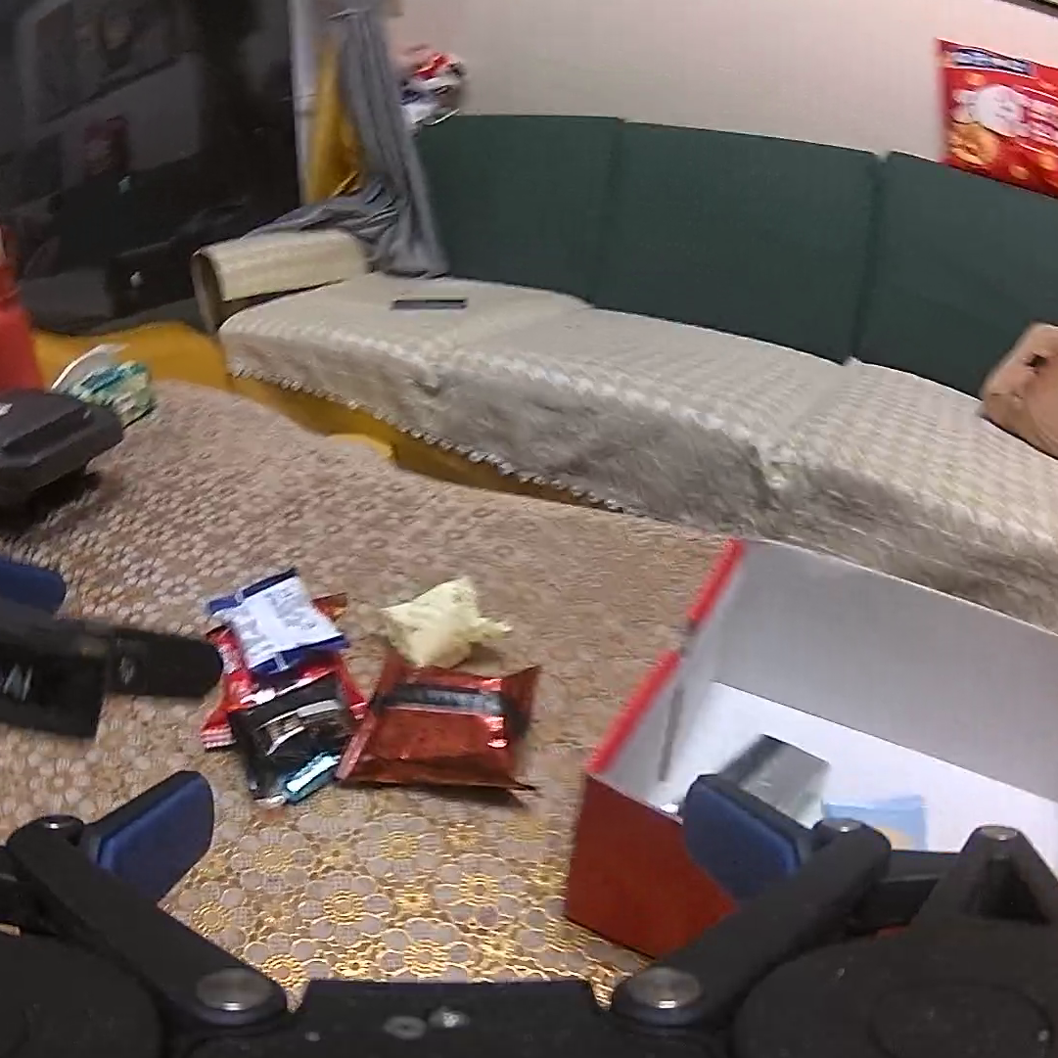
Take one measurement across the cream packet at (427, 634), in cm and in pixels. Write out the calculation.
Actual size ~ 5.9 cm
Endpoints: (394, 649), (481, 610)
Size in the image = sqrt((481 - 394)**2 + (649 - 610)**2) = 95 px
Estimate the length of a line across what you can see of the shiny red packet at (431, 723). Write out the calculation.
Actual size ~ 9.0 cm
Endpoints: (363, 716), (528, 733)
Size in the image = sqrt((528 - 363)**2 + (733 - 716)**2) = 166 px
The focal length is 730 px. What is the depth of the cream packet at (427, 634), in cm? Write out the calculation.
Depth = focal length * actual size / size in the image = 730 * 5.9 / 95 = 45.3 cm
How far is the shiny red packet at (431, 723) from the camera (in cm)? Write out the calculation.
Depth = focal length * actual size / size in the image = 730 * 9.0 / 166 = 39.6 cm
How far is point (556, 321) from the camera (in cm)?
138.2
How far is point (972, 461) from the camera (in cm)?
87.0
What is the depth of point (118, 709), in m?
0.438
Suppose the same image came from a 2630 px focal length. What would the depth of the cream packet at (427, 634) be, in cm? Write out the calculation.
Depth = focal length * actual size / size in the image = 2630 * 5.9 / 95 = 163.3 cm
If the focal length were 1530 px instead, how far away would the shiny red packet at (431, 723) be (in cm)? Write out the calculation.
Depth = focal length * actual size / size in the image = 1530 * 9.0 / 166 = 83.0 cm
